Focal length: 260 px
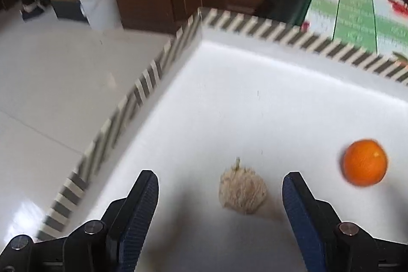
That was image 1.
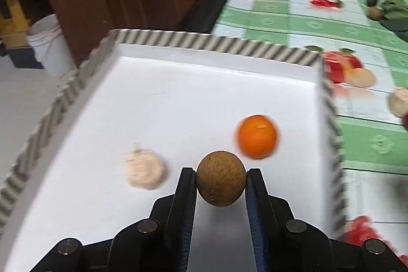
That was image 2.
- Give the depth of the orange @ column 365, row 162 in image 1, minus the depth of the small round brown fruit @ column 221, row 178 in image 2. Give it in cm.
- 4.0 centimetres
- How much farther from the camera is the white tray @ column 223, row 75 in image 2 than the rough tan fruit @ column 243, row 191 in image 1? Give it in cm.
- 11.1 centimetres
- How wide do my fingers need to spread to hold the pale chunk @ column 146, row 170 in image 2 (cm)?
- 3.1 centimetres
